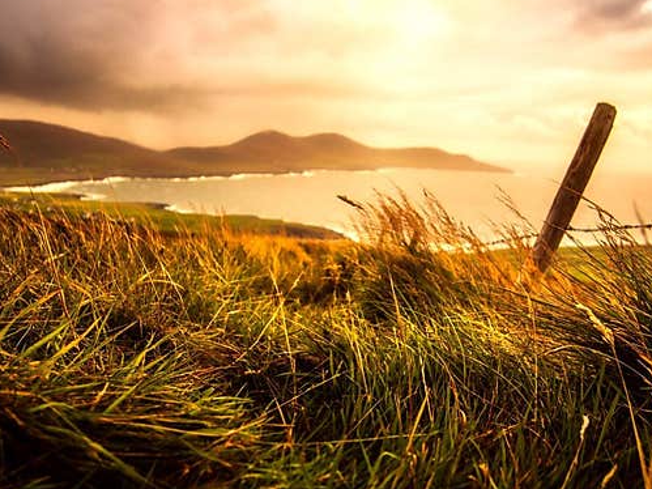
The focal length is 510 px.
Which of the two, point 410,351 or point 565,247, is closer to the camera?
point 410,351

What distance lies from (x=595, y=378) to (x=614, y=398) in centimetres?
24

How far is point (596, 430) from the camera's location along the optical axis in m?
1.97

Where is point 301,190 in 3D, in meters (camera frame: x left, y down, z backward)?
(4.02, -7.96, -79.21)

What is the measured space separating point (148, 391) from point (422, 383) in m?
1.24

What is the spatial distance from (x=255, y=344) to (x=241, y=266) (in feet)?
7.78

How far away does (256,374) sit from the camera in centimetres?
258

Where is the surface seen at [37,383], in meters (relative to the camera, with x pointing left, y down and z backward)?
(0.96, 0.46, -1.62)

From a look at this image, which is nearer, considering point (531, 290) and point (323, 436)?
point (323, 436)

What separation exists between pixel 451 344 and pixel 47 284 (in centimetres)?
221

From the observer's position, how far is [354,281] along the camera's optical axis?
519 cm

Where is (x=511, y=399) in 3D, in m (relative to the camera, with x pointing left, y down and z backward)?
(-0.83, 0.71, -2.31)

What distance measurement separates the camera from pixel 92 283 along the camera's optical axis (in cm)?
311

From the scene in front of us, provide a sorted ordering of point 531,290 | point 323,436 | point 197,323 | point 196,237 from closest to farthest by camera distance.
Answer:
point 323,436 → point 197,323 → point 531,290 → point 196,237

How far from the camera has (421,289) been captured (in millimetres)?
4386

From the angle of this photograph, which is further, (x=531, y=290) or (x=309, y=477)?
(x=531, y=290)

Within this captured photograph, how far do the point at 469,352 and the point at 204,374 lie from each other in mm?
1368

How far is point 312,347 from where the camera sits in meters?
2.87

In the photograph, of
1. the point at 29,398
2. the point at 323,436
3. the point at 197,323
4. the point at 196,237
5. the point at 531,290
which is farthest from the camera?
the point at 196,237

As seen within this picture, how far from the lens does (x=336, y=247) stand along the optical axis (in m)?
7.03

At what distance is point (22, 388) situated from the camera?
5.05ft

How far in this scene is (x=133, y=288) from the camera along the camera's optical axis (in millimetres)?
3196

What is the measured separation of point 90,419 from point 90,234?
325cm
